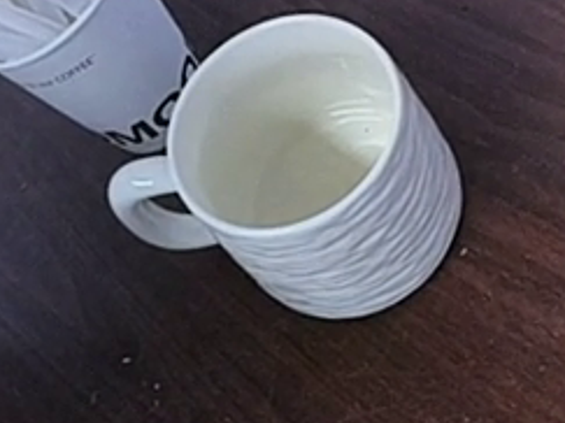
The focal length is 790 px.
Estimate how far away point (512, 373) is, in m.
0.291
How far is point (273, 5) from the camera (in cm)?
41.8
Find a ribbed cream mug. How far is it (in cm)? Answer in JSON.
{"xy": [319, 166], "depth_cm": 34.7}
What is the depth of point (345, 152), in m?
0.342
